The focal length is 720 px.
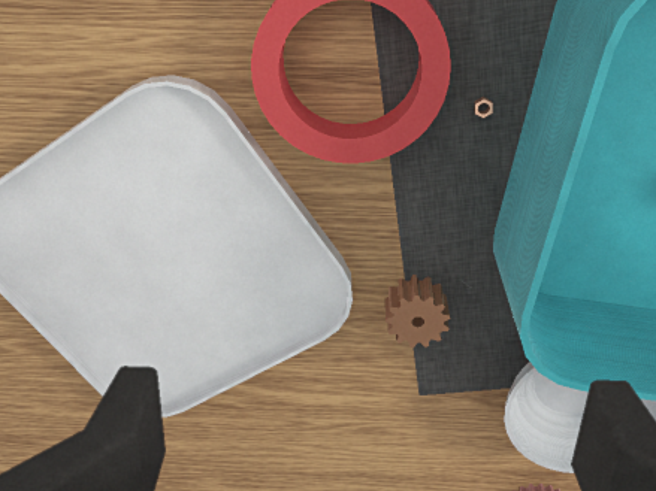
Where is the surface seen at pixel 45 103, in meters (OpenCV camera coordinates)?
(-0.168, -0.084, 0.423)

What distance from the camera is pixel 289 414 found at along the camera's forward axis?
1.751 feet

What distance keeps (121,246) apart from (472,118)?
0.771 feet

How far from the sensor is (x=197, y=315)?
490 mm

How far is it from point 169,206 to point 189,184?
0.021m

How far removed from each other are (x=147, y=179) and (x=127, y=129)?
0.034 metres

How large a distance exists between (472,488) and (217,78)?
0.364 meters

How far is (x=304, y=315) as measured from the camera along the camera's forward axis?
19.13 inches

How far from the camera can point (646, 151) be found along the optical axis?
0.416m

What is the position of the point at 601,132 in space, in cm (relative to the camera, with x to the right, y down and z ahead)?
(15.6, -6.5, 41.2)

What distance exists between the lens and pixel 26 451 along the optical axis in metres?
0.566

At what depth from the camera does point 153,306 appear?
0.488 m

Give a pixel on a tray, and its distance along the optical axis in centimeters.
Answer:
(160,246), 46.5 centimeters

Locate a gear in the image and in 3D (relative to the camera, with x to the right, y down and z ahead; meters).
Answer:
(417, 311), at (0.056, 0.041, 0.454)

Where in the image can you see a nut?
(483, 100)

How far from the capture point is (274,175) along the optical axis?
0.427 metres

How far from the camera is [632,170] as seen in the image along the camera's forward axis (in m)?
0.423
